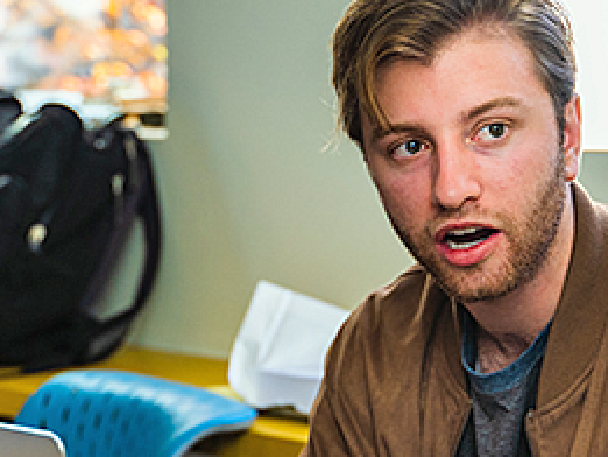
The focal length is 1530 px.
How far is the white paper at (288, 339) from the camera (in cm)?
266.4
